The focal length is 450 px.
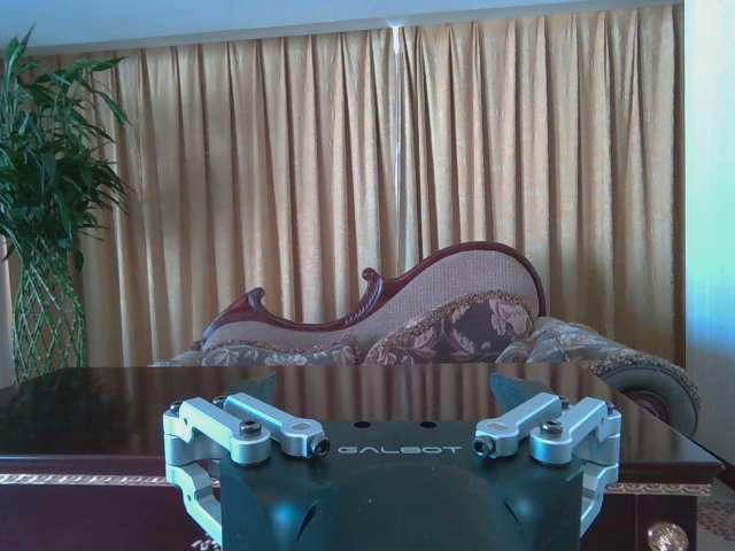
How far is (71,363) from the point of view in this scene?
2.216 meters

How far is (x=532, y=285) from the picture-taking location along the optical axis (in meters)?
2.080

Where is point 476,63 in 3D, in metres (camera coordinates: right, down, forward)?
(0.664, -1.260, 2.621)

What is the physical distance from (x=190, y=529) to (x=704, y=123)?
2488 mm

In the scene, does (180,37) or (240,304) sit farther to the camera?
(180,37)

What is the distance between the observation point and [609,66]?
2.560m

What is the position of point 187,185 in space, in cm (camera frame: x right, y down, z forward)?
(-108.4, -57.7, 277.8)

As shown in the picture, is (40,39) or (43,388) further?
(40,39)

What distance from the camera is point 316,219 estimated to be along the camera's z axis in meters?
2.704

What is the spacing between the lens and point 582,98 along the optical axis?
2.585m

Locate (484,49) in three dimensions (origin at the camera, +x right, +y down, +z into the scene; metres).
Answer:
(0.711, -1.340, 2.616)

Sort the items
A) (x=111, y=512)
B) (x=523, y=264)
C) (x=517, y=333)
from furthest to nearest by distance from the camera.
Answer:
1. (x=523, y=264)
2. (x=517, y=333)
3. (x=111, y=512)

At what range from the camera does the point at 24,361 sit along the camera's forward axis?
6.975 feet

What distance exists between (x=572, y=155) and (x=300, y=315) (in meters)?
1.860

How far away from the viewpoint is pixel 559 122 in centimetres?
259.5

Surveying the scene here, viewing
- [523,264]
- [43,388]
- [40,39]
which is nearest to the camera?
[43,388]

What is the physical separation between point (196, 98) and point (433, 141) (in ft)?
4.809

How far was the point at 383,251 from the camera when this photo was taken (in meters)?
2.680

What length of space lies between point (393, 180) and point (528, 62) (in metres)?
1.039

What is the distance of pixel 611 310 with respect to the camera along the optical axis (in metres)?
2.577

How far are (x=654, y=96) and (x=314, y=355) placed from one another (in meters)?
2.398

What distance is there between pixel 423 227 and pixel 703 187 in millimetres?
1361

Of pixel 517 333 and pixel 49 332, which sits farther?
pixel 49 332
